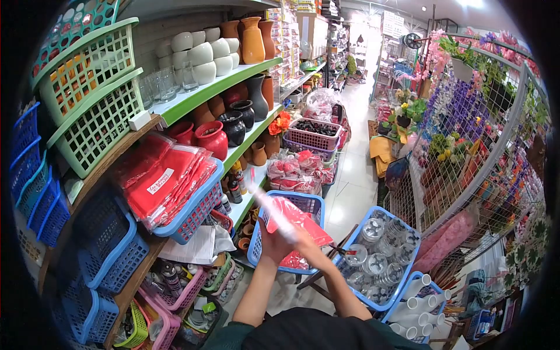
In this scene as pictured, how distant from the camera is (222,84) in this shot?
0.600m

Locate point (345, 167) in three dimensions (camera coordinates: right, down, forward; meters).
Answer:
(0.827, -0.086, 2.308)

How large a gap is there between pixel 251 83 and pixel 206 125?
1.281 feet

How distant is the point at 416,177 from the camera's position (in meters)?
1.118

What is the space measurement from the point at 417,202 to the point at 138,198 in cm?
147.2

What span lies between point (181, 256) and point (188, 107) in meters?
0.595

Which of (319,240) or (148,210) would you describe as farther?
(319,240)

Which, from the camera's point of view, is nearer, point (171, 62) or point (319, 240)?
point (319, 240)

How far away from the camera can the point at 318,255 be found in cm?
36.1

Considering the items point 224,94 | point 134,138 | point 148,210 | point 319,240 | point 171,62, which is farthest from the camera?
point 224,94

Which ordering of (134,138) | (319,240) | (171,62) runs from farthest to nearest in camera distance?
(171,62) > (319,240) > (134,138)

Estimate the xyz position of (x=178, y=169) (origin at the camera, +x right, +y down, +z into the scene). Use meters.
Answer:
(-0.304, -0.013, 0.450)

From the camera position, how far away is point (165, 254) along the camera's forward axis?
594mm

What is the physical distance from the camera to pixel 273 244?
43.0 cm

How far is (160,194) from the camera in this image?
38.7cm

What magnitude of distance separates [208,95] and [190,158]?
0.855 feet

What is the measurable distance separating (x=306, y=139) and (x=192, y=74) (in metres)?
1.009

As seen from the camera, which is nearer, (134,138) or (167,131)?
(134,138)

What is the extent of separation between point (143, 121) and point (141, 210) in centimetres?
22.2

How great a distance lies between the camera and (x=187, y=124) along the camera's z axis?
675mm

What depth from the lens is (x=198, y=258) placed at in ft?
2.040

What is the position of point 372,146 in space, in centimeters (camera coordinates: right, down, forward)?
(117.0, -35.3, 213.5)

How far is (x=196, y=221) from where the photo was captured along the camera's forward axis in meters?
0.495
